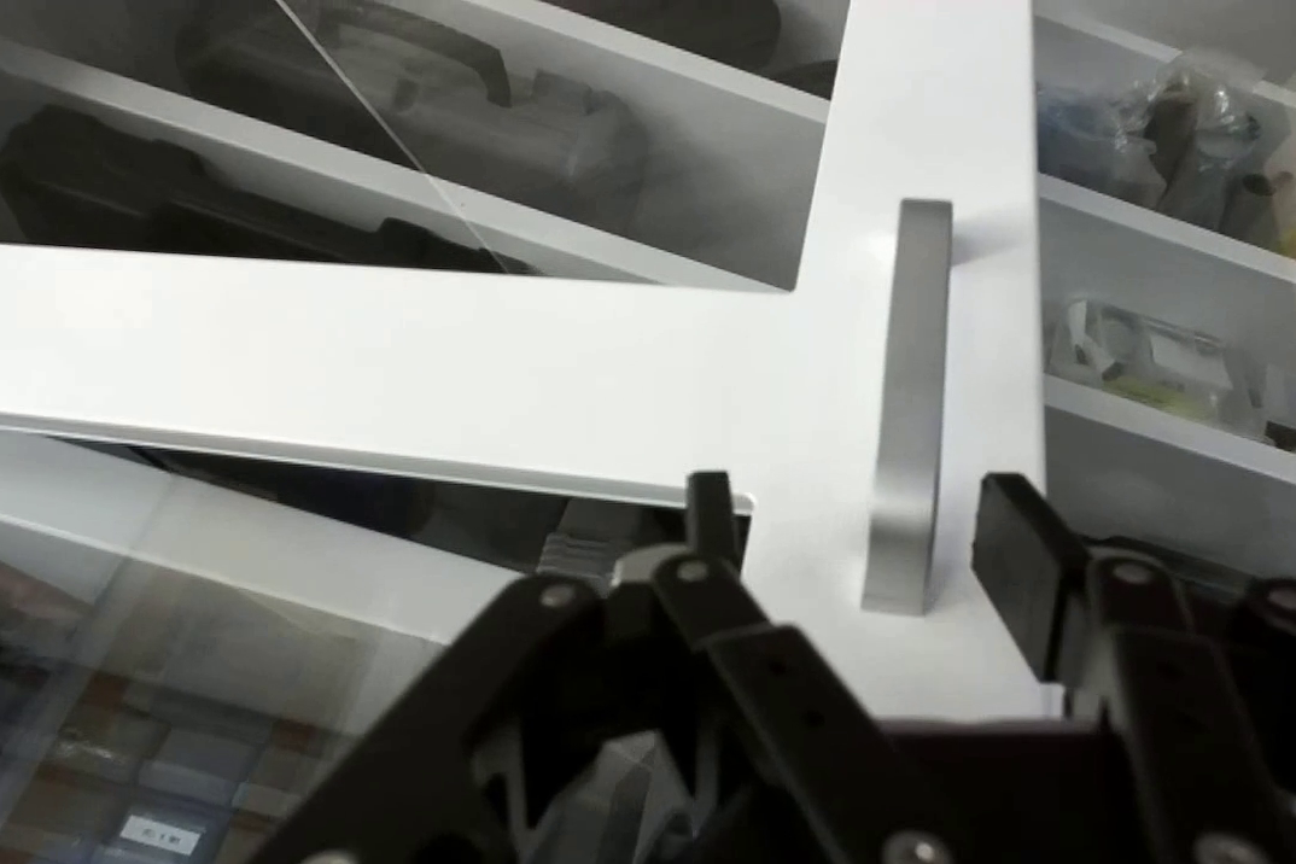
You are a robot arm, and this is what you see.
Hey, how wide's the bar handle? -> approximately 1.2 centimetres
Depth to the bar handle, please. -> approximately 18.0 centimetres
How far would I have to move to get from the file cabinet door located at (x=427, y=363) to the bar handle located at (x=916, y=404) in a straight line? -> approximately 12.5 centimetres
